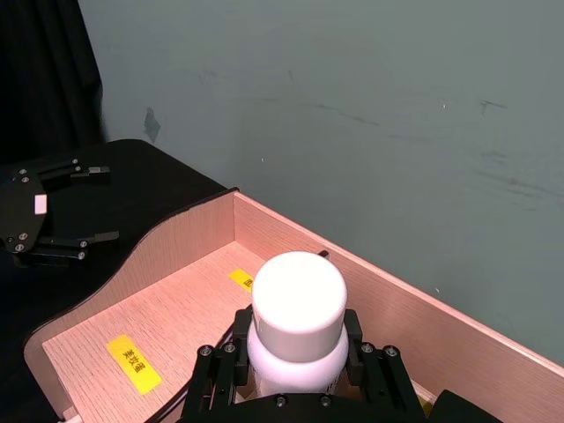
pixel [46, 231] observed depth - 27.6 cm
camera depth of pixel [392, 354] - 13.5 cm
distance from camera to pixel [441, 34] - 29.6 cm
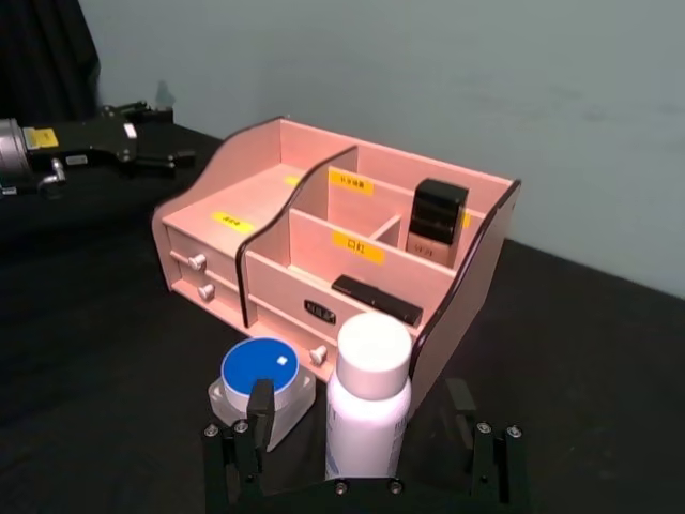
pixel [411, 18] observed depth - 50.4 cm
camera depth of pixel [130, 414] - 31.7 cm
distance from camera to pixel [81, 232] - 52.0 cm
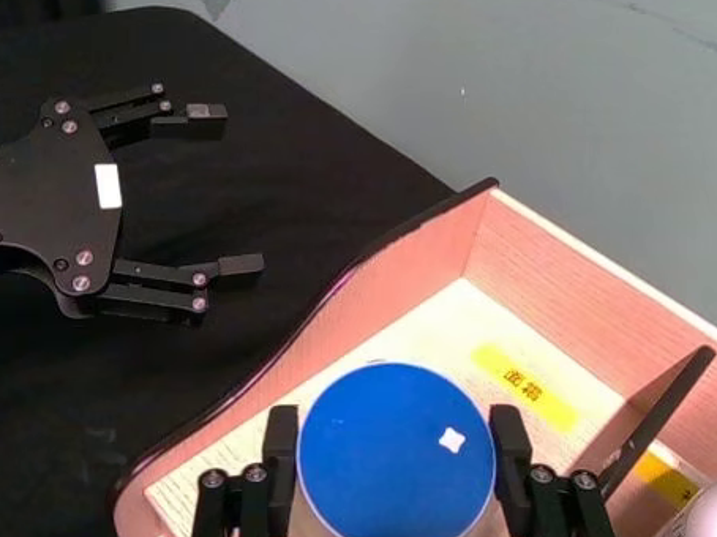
the blue lid @ [397, 454] observed depth - 15.2 cm
camera depth of pixel [10, 237] - 22.2 cm
distance from camera to the yellow label @ [517, 379] - 26.5 cm
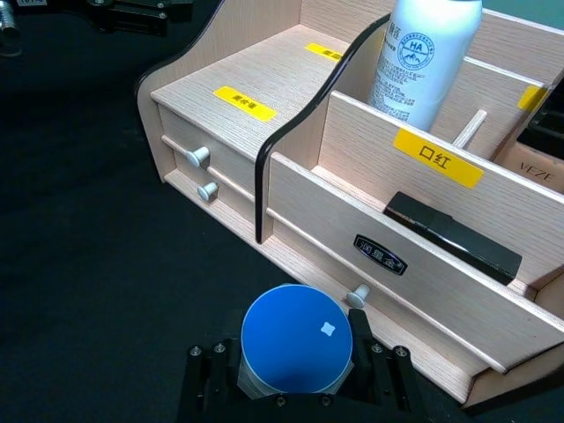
the container @ [297, 337] observed depth - 16.4 cm
camera depth of pixel [77, 62] - 42.2 cm
distance from camera to the flat black bar @ [449, 233] - 19.7 cm
